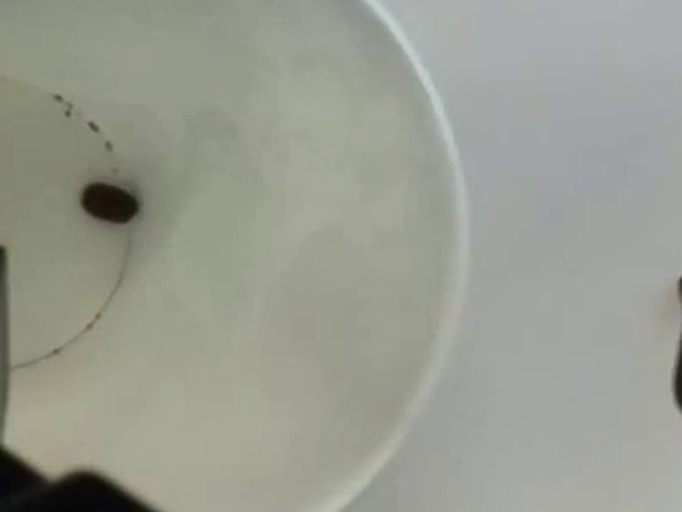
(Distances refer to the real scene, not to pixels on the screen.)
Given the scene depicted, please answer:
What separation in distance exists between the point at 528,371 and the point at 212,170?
11.1cm

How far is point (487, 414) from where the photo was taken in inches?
12.42

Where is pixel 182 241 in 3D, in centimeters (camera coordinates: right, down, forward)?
(-3.2, -0.3, 25.6)

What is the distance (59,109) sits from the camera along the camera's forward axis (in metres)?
0.26

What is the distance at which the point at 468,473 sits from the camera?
314mm

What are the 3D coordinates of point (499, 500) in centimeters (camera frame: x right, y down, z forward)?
(3.6, 5.8, 31.8)

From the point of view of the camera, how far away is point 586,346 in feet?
1.07

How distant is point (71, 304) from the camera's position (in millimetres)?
268

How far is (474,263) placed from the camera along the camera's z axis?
0.31 m

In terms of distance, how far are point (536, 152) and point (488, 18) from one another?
0.04 metres

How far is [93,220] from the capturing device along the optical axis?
269 millimetres

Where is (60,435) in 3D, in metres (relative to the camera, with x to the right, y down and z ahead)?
(-0.055, 0.036, 0.247)

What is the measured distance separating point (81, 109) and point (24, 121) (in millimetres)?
12

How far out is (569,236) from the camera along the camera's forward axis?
1.065 ft

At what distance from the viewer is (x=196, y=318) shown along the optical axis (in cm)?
24.6
